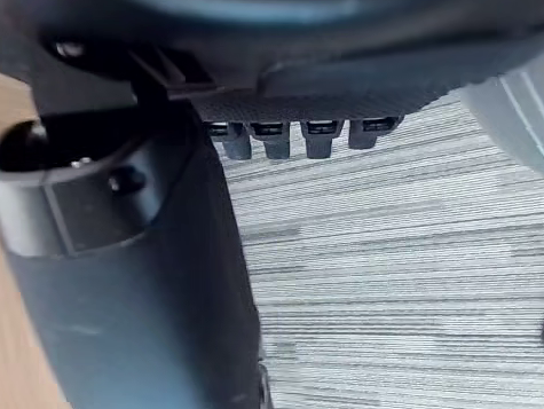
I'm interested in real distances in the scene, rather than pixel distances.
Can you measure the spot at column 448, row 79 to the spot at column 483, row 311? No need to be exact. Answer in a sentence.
The segment joining the spot at column 448, row 79 and the spot at column 483, row 311 has a length of 58 cm.
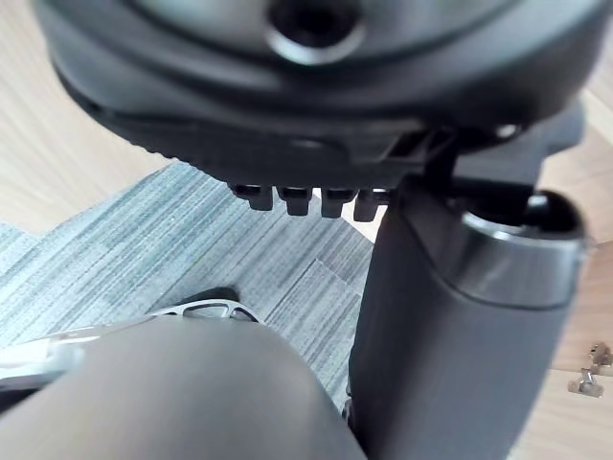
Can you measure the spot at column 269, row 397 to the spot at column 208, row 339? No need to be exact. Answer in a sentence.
The segment joining the spot at column 269, row 397 and the spot at column 208, row 339 has a length of 4 cm.
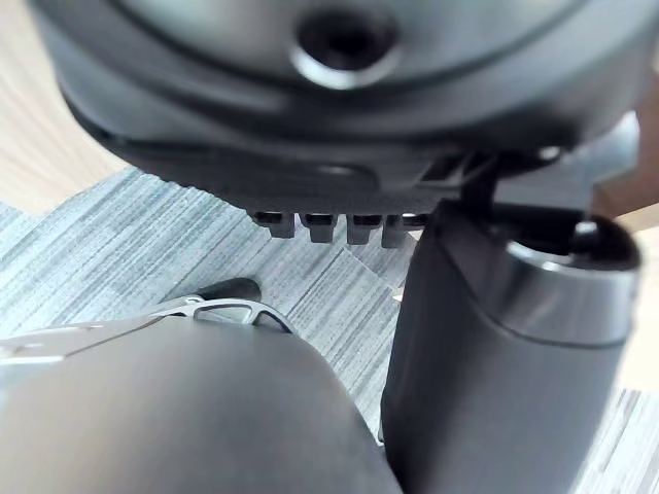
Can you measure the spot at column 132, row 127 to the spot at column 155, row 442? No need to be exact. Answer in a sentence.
The segment joining the spot at column 132, row 127 and the spot at column 155, row 442 has a length of 7 cm.
